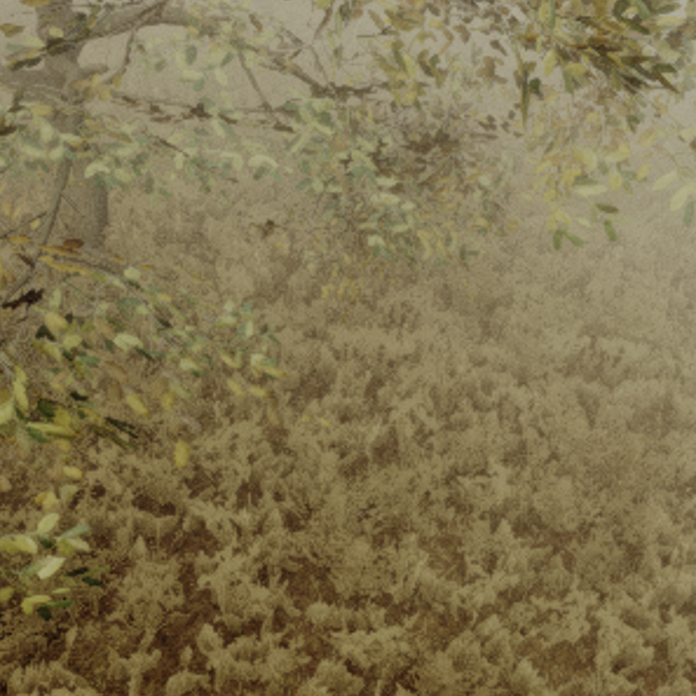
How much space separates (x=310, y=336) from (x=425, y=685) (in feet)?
13.2

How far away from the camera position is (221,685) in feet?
19.2

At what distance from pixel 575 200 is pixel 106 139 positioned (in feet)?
22.5

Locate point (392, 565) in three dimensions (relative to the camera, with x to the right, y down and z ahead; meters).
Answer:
(0.40, 1.68, 6.19)

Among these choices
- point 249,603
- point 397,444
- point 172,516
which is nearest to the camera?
point 249,603

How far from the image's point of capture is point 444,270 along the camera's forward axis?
9.79 m

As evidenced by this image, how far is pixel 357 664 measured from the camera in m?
6.04

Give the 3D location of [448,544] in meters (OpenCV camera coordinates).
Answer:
(0.95, 1.71, 6.84)

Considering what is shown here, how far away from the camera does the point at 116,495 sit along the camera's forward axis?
6801 mm

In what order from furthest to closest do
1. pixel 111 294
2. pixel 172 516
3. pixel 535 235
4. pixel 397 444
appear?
pixel 535 235
pixel 111 294
pixel 397 444
pixel 172 516

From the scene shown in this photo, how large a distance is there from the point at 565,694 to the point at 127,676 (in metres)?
3.22

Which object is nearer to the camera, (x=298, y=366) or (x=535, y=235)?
(x=298, y=366)

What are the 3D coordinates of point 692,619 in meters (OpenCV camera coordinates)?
(2.94, 2.27, 6.29)

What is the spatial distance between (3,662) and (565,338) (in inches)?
222

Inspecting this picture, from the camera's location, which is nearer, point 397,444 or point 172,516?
point 172,516

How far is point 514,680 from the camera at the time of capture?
5.89m

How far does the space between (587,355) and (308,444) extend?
3577mm

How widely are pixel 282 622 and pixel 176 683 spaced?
2.87 ft

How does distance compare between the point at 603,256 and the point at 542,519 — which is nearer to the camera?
the point at 542,519

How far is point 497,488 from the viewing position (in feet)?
22.2

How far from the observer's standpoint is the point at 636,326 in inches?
339

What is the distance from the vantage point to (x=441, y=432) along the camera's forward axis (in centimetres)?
718

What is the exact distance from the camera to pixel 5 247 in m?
8.24
